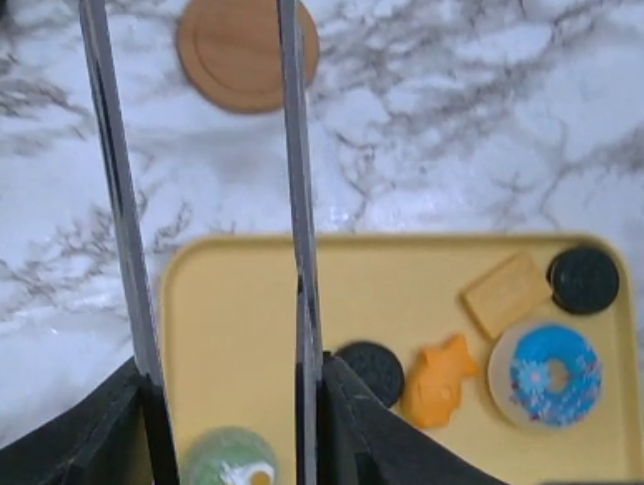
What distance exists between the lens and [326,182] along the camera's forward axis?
0.42 metres

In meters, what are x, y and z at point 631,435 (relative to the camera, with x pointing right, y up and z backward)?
(0.202, -0.127, -0.434)

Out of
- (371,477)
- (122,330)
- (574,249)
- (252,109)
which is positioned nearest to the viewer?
(371,477)

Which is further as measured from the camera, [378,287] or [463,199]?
[463,199]

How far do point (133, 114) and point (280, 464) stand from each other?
0.23 metres

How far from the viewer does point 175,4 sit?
0.42 m

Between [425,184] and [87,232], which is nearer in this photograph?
[87,232]

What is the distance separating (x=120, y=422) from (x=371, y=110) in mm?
363

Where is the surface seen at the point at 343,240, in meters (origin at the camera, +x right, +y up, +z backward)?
(0.013, 0.001, -0.408)

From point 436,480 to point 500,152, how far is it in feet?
1.31

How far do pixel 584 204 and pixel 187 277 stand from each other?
276 mm

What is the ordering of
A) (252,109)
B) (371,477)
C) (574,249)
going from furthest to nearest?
(574,249) > (252,109) > (371,477)

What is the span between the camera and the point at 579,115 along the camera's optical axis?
47.5 centimetres

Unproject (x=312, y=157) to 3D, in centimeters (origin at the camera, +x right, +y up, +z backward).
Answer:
(-0.7, 5.3, -42.1)

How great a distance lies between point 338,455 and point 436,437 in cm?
32.9

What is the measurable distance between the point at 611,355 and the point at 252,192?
10.32 inches

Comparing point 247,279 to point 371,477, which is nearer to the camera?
point 371,477

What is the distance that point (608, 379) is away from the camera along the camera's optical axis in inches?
17.38

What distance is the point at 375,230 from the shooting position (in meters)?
0.42

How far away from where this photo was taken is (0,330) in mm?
357

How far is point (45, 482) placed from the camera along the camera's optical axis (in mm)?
73

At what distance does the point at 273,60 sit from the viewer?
1.376 ft

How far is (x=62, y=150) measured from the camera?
384 mm
